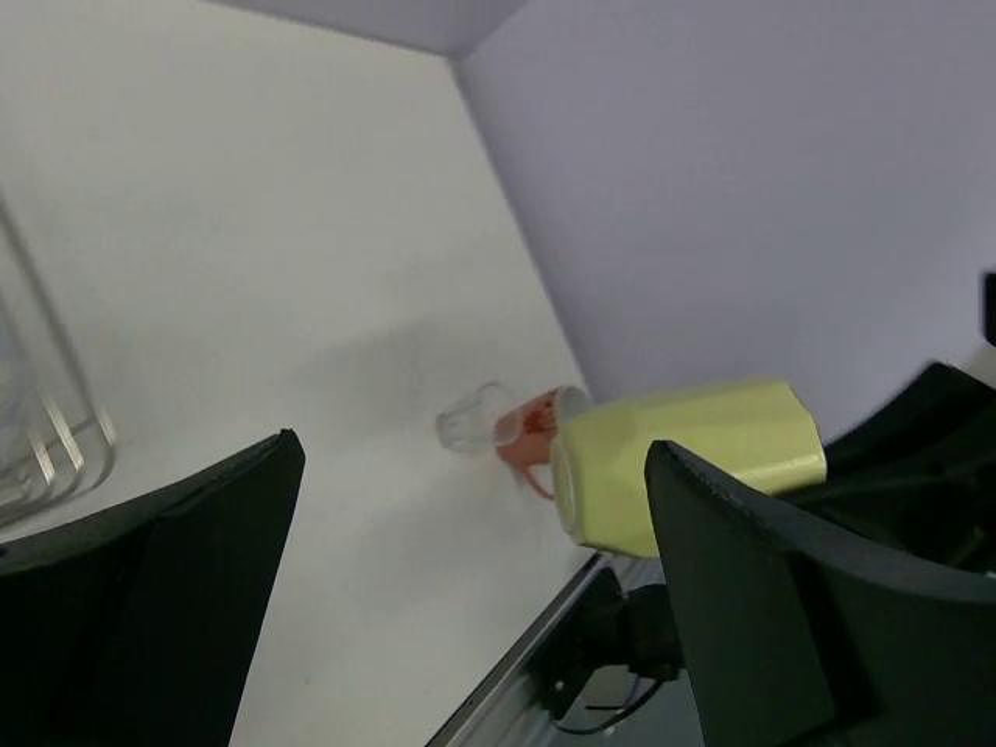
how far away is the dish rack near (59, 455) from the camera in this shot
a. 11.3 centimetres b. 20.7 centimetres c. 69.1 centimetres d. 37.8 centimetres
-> d.
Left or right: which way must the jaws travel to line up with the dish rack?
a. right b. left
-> b.
